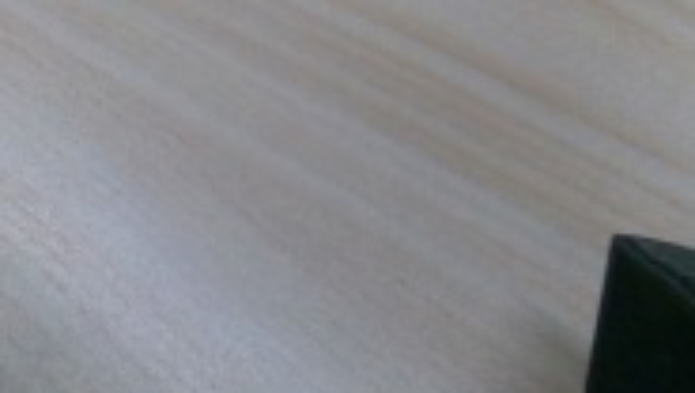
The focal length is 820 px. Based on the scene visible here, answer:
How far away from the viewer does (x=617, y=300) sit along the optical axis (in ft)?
0.296

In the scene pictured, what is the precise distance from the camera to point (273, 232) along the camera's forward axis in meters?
0.114

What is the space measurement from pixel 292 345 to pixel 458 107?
47 millimetres

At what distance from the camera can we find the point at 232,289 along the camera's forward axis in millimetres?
109

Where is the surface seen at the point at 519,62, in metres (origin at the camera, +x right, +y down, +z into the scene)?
(0.026, -0.021, 0.137)

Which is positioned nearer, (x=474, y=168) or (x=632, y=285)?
(x=632, y=285)

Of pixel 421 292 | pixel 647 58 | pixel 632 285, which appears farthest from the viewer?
pixel 647 58

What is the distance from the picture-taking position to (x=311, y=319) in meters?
0.109

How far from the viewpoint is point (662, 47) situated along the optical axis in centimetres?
14.3

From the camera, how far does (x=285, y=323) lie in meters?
0.107

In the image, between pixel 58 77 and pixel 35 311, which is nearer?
pixel 35 311

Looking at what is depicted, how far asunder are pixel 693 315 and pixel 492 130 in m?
0.054

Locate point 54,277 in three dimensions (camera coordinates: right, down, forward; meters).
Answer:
(-0.039, 0.011, 0.105)

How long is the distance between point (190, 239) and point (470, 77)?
52 millimetres

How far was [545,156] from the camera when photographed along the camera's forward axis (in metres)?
0.128

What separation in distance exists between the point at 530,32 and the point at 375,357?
0.063 metres

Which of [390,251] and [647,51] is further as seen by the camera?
[647,51]

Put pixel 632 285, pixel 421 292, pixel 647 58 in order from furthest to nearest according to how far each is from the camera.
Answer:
pixel 647 58 → pixel 421 292 → pixel 632 285

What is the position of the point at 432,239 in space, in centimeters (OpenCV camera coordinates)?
(1.1, 0.6, 11.8)

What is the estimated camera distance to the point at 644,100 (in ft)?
0.449

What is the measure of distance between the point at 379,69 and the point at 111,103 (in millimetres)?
42

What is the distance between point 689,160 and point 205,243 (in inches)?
2.85

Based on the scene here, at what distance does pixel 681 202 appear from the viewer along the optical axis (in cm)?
12.8
